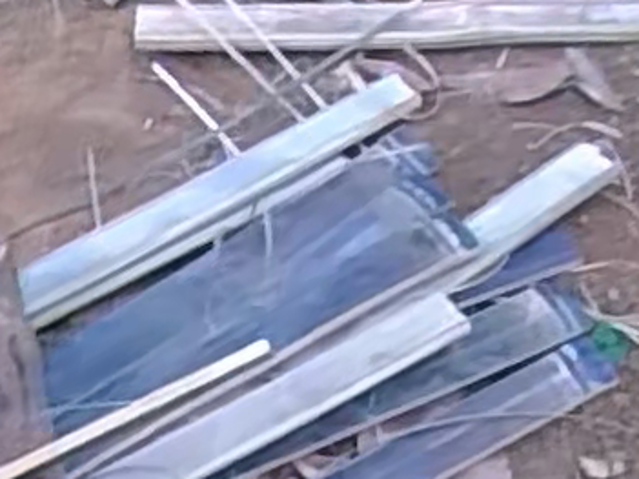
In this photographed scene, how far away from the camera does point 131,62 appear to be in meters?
0.788

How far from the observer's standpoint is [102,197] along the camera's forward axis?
0.732 meters

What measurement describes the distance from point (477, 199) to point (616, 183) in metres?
0.079

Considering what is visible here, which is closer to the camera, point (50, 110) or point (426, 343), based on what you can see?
point (426, 343)

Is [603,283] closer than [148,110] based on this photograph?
Yes

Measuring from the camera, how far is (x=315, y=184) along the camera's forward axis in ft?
2.386

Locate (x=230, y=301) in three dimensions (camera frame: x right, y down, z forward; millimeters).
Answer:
(-46, 32, 668)

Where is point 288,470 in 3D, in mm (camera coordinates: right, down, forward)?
(-15, 113, 635)

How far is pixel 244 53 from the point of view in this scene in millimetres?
778

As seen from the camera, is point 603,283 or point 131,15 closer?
point 603,283

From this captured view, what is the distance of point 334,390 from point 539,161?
204 mm

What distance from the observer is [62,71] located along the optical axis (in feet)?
2.568

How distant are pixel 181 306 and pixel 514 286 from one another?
0.587 ft

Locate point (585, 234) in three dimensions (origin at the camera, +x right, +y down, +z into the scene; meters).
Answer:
(0.148, -0.003, 0.715)

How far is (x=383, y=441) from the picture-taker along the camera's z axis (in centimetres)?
64.2

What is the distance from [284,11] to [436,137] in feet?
0.416

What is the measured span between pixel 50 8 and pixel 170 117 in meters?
0.121

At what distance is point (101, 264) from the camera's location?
2.258 feet

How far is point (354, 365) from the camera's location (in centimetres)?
63.0

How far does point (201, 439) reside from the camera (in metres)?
0.619

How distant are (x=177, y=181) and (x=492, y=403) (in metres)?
0.220

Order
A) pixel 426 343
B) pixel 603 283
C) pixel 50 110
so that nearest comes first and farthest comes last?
pixel 426 343
pixel 603 283
pixel 50 110

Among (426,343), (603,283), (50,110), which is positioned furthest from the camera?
(50,110)
